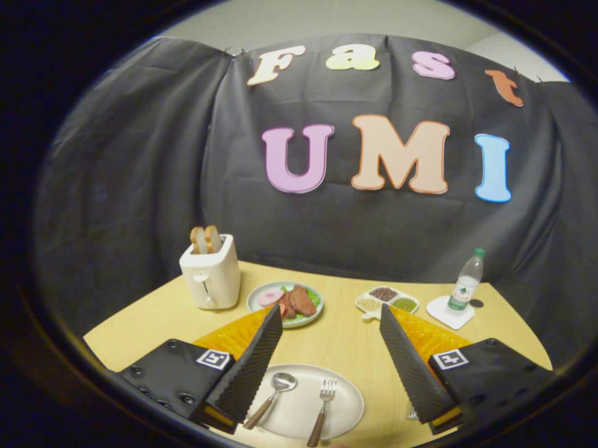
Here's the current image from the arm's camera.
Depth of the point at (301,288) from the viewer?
~573 mm
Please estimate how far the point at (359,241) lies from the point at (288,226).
~290 mm
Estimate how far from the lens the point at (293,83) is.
~677 mm
